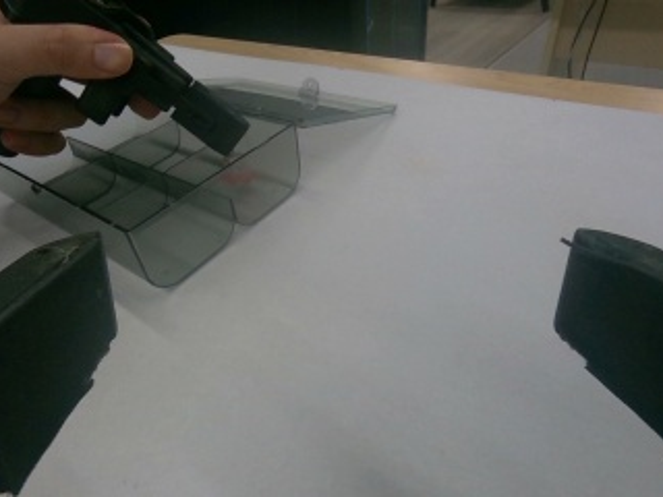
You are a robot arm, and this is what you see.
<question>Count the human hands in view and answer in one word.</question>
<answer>One</answer>
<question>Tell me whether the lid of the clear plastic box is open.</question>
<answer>Yes, the lid of the clear plastic box is open.</answer>
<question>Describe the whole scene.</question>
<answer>A clear, smoky plastic box with compartments sits open on a white tabletop with a light wooden edge. At the upper left, a hand holds a black device with its end over the box. Two dark gripper fingers reach in from the left and right sides of the view.</answer>
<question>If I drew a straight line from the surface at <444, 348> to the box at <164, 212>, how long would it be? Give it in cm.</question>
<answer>13.8 cm</answer>
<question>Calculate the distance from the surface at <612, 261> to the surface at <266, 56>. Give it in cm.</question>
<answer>57.2 cm</answer>
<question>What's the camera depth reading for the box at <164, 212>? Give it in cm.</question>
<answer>20.5 cm</answer>
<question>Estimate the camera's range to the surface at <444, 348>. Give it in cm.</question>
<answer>18.9 cm</answer>
